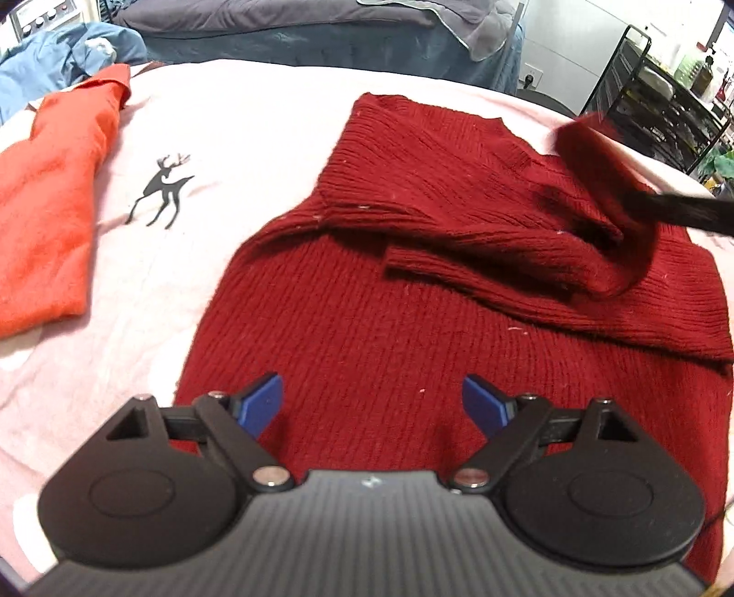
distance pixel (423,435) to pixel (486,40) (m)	0.847
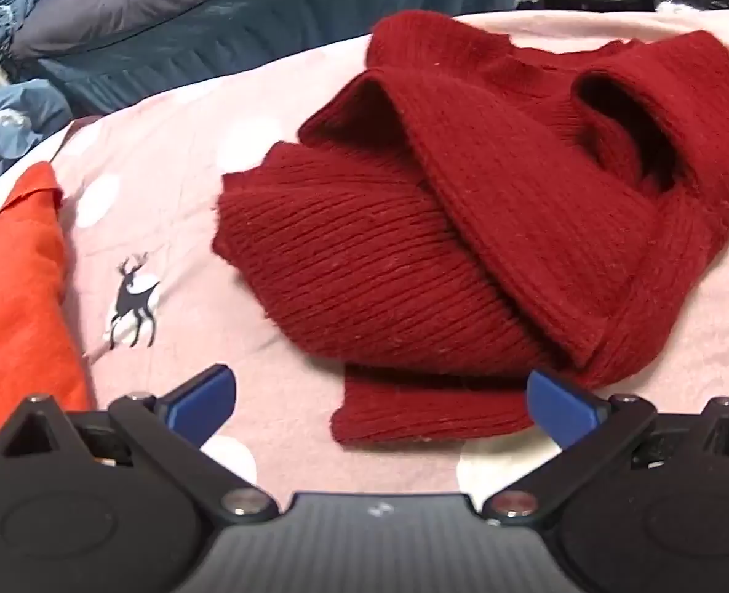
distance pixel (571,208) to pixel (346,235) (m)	0.132
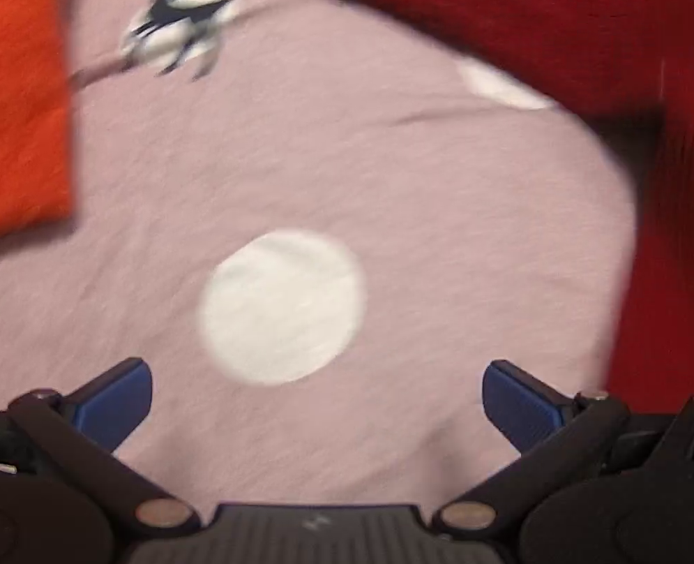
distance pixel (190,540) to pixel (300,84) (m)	0.246
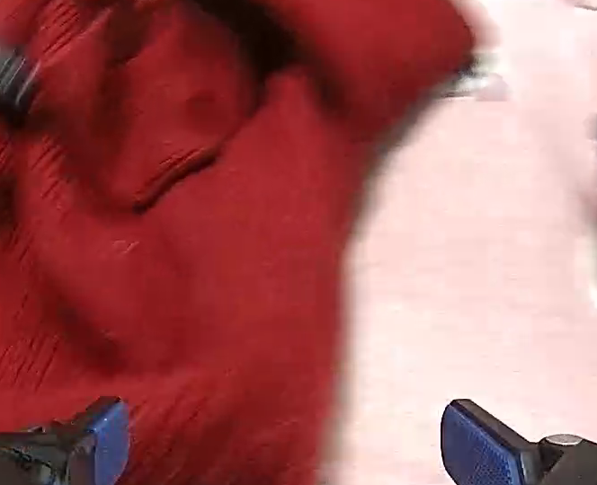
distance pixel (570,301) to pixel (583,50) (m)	0.196
